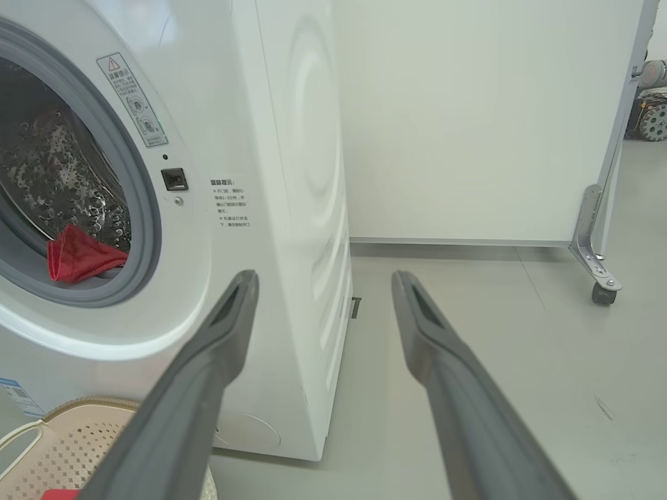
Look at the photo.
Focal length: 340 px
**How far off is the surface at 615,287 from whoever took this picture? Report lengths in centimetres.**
80.3

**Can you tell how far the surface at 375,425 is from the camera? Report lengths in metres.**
0.598

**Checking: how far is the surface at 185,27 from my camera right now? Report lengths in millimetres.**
256

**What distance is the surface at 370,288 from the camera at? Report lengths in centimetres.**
98.0

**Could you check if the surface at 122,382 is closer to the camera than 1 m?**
yes

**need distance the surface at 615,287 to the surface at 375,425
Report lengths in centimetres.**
65.3

